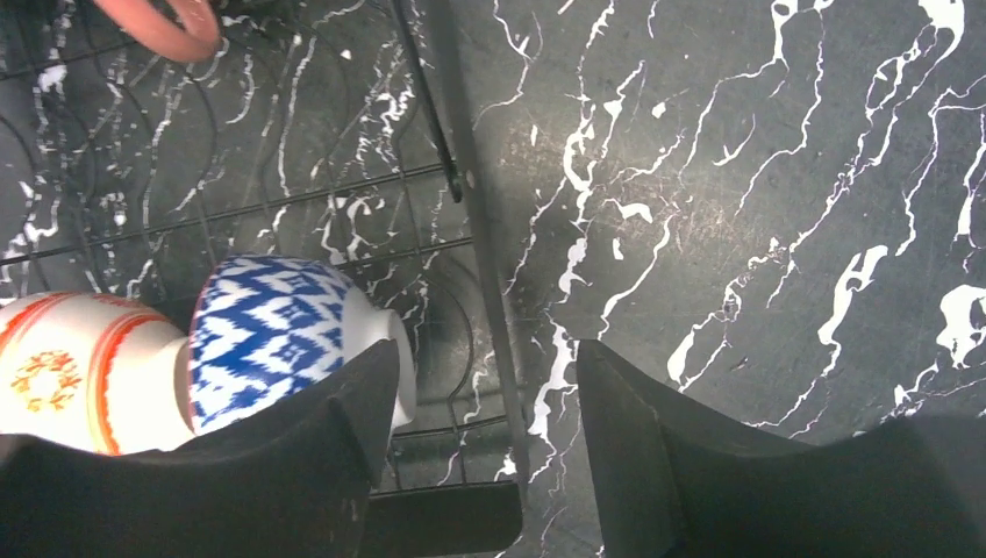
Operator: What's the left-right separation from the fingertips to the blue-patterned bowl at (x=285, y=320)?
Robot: 2.5 inches to the left
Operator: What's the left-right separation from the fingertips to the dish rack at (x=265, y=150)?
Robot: 4.4 inches to the left
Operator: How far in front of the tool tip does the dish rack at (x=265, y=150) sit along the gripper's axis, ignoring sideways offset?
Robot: 5.7 inches
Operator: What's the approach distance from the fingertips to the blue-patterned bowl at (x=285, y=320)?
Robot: 0.8 inches
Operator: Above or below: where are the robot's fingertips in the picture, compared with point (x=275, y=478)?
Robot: above
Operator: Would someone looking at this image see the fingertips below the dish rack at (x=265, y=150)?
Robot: yes
